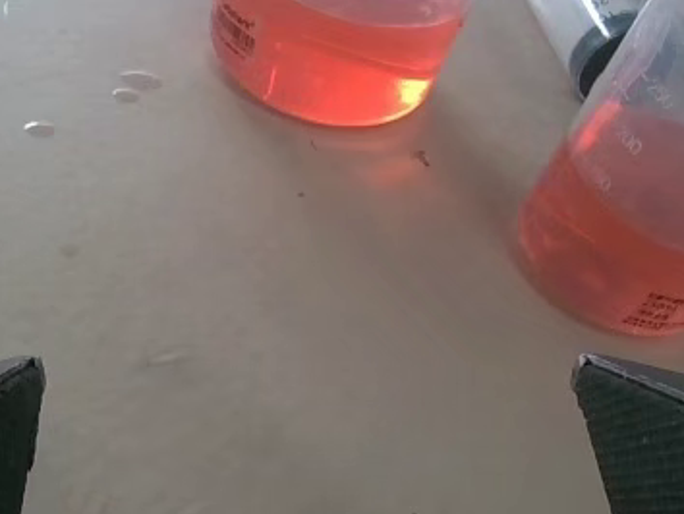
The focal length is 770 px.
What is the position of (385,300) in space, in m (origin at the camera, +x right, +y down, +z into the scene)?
(0.012, 0.012, 0.217)

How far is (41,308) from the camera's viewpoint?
18.1 centimetres

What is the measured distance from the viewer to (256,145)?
0.244 m

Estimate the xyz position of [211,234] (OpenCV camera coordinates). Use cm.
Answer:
(-3.5, -0.6, 21.4)

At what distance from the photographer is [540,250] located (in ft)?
0.762

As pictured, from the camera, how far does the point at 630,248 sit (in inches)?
8.53

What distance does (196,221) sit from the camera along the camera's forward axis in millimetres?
215

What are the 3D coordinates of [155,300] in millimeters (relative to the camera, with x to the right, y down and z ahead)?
(-46, 11, 193)

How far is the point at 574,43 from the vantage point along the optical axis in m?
0.297

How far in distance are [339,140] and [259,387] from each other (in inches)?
4.06

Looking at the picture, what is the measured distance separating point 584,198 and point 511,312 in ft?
0.120

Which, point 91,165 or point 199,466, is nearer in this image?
point 199,466

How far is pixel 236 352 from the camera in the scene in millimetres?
189

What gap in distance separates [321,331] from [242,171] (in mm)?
61

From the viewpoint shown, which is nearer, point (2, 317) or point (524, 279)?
point (2, 317)

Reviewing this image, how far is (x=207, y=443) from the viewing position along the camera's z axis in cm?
16.9

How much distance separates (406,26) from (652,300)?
0.335ft

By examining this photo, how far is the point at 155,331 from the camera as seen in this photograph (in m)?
0.186

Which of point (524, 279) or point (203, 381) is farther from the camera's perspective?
point (524, 279)

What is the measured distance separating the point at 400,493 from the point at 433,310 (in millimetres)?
62

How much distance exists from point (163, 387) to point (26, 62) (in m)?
0.126
